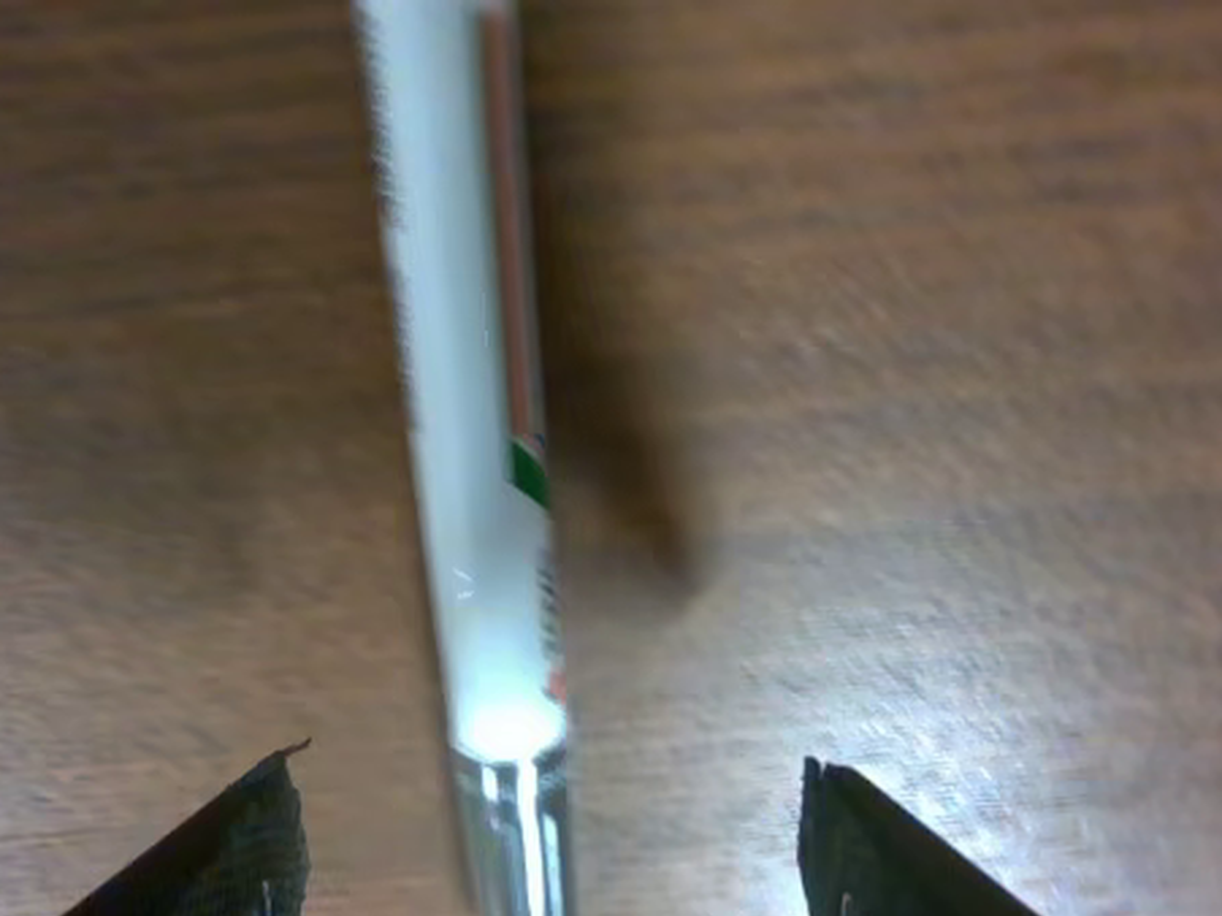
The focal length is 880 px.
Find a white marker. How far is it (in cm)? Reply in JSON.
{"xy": [437, 42], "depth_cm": 9.0}
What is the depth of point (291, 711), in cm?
12.5
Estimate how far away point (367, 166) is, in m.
0.107
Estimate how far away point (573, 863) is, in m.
0.122
